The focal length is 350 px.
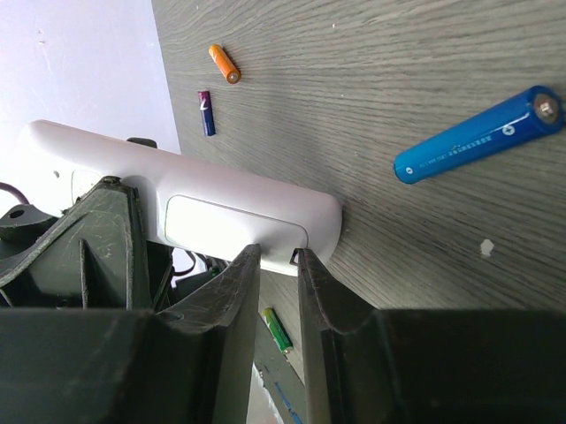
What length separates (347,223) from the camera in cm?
15.5

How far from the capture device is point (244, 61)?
0.22m

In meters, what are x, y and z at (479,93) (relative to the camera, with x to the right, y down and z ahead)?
(0.048, -0.029, 0.083)

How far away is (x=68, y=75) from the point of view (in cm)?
55.8

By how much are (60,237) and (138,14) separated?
1.818 ft

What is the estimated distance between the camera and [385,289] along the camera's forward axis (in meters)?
0.14

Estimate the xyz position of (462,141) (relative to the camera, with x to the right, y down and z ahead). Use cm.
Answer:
(4.2, -1.6, 8.0)

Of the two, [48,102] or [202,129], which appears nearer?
[202,129]

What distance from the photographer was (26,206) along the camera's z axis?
0.669ft

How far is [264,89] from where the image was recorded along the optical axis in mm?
204

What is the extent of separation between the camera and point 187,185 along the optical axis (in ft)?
0.46

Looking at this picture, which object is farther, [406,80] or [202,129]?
[202,129]

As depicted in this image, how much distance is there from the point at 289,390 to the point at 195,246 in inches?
8.71

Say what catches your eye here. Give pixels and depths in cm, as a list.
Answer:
- blue cylindrical battery (478, 133): 7.6 cm

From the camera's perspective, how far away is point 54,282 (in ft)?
0.53

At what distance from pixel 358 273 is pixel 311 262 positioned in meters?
0.04

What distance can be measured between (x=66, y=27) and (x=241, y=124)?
18.41 inches

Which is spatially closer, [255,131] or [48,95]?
[255,131]
